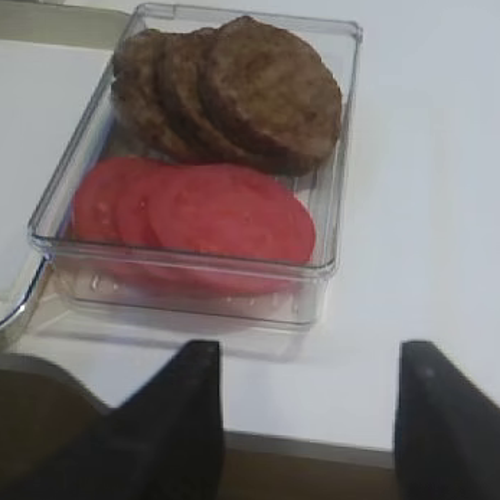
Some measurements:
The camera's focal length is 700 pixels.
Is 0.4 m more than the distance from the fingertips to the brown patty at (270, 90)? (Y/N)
Y
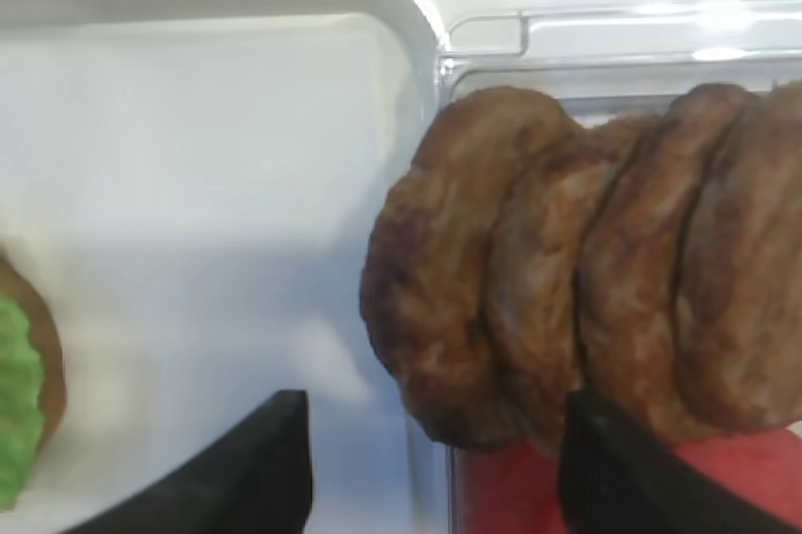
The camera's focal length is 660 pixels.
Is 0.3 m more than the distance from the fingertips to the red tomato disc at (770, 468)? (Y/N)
Y
